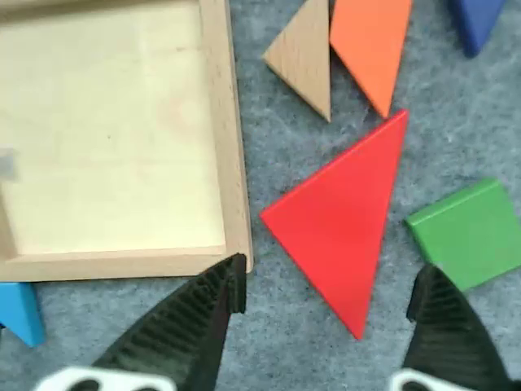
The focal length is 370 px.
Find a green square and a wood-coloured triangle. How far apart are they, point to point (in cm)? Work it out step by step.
Green square: pixel (468, 233), depth: about 13.7 cm
Wood-coloured triangle: pixel (306, 52), depth: about 13.0 cm
Difference in the image plane: about 8.9 cm
Depth difference = 13.7 - 13.0 = 0.7 cm
Distance = sqrt(difference in the image plane^2 + depth difference^2) = sqrt(8.9^2 + 0.7^2) = 8.9 cm
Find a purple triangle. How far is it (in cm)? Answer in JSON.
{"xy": [476, 15], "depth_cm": 12.0}
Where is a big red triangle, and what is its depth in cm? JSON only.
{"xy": [341, 219], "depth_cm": 14.2}
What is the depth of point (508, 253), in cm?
13.7
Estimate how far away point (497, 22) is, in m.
0.129
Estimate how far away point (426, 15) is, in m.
0.131
